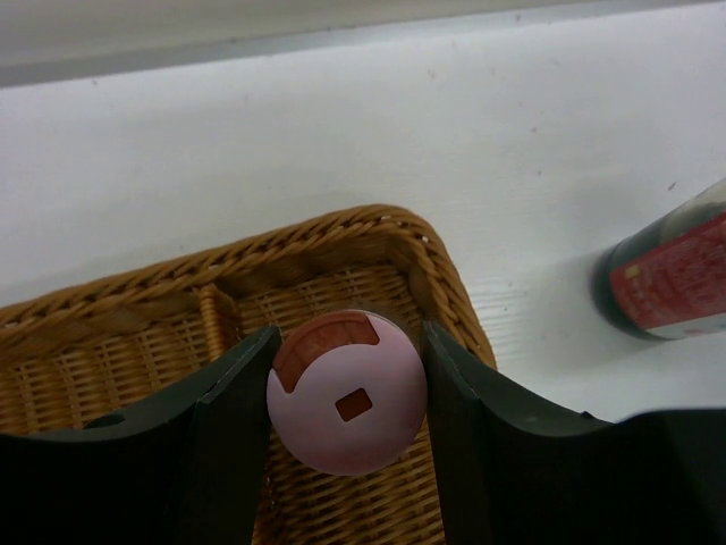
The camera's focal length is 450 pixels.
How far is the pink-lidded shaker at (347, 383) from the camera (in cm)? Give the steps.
Real span ≈ 4.4 cm
Endpoints: (347, 310), (347, 475)
Span in pixels = 475 - 310 = 165 px
Depth = focal length × real span / span in pixels = 450 × 4.4 / 165 = 12.0 cm
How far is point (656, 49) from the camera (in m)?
0.318
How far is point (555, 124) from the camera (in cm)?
30.6
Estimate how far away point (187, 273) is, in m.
0.230
